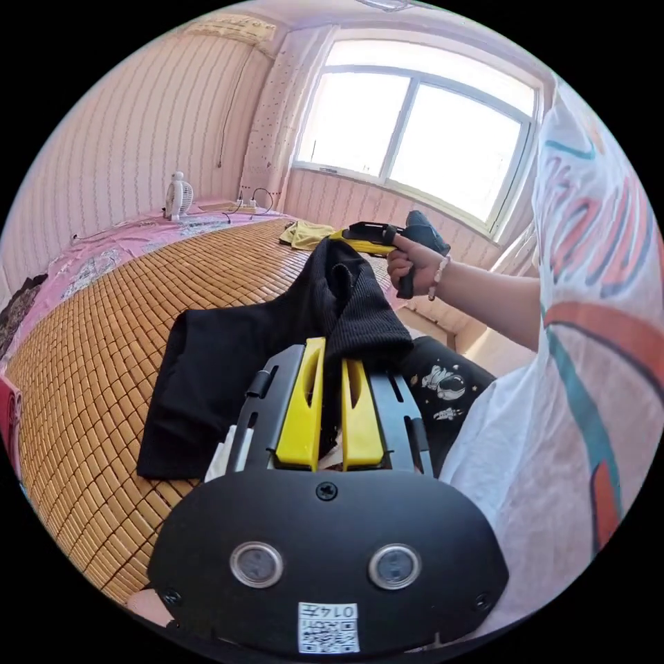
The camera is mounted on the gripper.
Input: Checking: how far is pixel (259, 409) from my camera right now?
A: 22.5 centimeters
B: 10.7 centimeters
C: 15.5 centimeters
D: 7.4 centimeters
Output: D
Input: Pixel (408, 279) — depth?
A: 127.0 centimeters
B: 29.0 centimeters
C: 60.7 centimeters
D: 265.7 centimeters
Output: B
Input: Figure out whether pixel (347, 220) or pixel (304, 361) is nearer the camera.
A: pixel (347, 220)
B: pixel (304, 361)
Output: B
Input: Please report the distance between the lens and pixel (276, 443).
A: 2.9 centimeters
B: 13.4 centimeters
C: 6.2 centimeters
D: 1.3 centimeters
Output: C
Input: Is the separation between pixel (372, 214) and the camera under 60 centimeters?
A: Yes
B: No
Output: B
